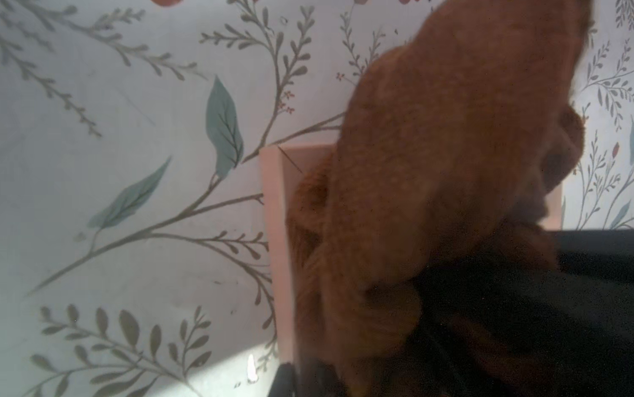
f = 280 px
How far off is the point at 604,32 from whoever took this picture, in inches? Number only.
=> 7
Range to the point at 1,148, in inches? Number only.
=> 3
Please report the distance between the lens and the point at 66,280. Measure in inches. Number only.
=> 3
i need the depth for the point at 296,147
Measure in inches. Number only.
=> 4
